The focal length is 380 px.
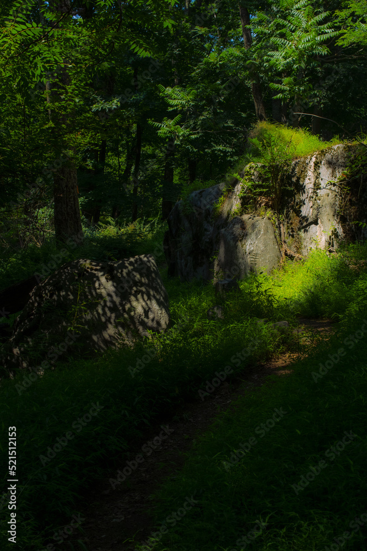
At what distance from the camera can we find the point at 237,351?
611 cm

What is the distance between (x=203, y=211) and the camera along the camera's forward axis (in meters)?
12.2

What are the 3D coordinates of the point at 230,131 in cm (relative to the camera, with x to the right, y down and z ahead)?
(205, -633, 1661)

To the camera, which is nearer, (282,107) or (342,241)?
(342,241)

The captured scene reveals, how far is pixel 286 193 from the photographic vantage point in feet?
32.8

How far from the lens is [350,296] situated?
6609mm

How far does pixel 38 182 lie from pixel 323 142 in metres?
7.25

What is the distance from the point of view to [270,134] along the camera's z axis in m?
10.0

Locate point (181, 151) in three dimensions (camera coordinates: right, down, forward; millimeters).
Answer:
(-91, -5857, 17828)

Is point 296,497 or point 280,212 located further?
point 280,212

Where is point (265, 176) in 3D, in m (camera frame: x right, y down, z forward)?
(2.20, -2.64, 10.05)

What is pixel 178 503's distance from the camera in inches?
123

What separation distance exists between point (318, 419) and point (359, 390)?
577mm

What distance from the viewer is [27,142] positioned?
23.3 feet

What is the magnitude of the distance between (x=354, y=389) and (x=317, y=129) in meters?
15.6

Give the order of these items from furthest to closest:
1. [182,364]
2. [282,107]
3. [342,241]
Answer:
1. [282,107]
2. [342,241]
3. [182,364]

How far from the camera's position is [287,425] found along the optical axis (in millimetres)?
3740

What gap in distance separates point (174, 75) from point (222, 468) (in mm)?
19628

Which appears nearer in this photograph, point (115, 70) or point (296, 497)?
point (296, 497)

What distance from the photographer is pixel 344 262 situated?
7.79 metres

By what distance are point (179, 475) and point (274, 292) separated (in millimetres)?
5250

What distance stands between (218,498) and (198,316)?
4877 millimetres

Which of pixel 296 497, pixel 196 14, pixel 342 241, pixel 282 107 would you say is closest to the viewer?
pixel 296 497
